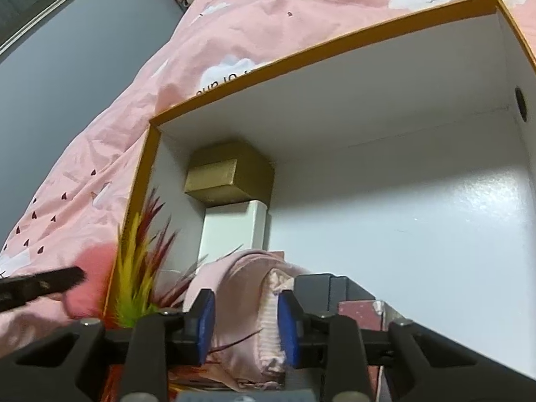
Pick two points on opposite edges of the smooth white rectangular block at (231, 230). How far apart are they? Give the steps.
Real size: about 6.3 cm
Opposite edges: (201, 236), (266, 225)
Size in the image = sqrt((266 - 201)^2 + (236 - 225)^2) = 66 px
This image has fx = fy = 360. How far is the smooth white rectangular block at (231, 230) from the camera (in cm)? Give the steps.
Distance = focal length * real size / size in the image = 360 * 6.3 / 66 = 34.4 cm
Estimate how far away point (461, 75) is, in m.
0.21
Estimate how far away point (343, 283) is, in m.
0.19
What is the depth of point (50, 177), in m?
0.65
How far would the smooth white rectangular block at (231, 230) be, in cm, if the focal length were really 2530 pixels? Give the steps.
Distance = focal length * real size / size in the image = 2530 * 6.3 / 66 = 241.5 cm
